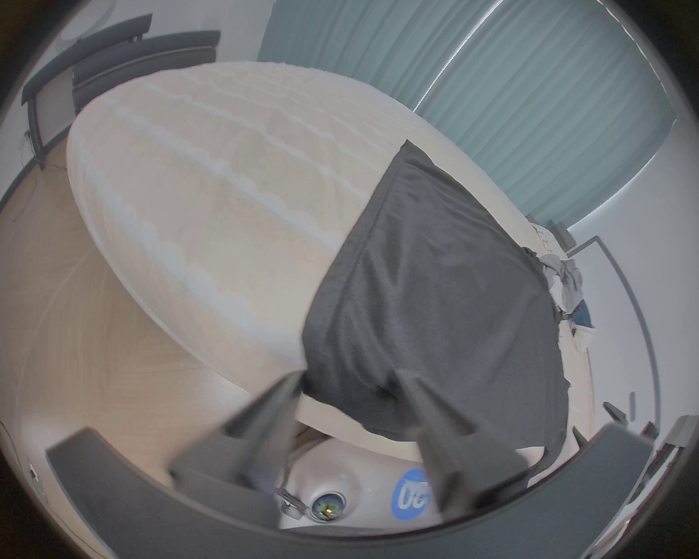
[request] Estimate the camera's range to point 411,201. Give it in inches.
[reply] ~8.2 inches.
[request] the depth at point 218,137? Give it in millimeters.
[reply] ~131 millimeters.
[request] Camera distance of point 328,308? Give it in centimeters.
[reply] ~11.2 centimeters.
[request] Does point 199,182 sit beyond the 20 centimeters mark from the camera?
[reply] No.
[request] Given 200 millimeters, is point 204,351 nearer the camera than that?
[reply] Yes.
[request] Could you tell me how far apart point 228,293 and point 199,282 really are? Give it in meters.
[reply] ~0.019 meters.
